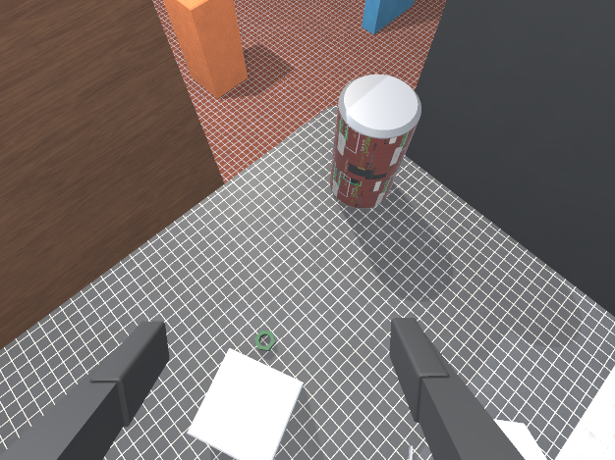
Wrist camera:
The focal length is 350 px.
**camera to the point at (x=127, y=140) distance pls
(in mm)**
655 mm

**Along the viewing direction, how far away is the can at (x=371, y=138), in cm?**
26.9 cm

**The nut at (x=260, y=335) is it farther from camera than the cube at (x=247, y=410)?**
yes

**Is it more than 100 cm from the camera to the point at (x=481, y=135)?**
no

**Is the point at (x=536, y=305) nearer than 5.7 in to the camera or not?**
no

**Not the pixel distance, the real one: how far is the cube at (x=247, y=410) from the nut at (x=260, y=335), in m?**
0.076 m

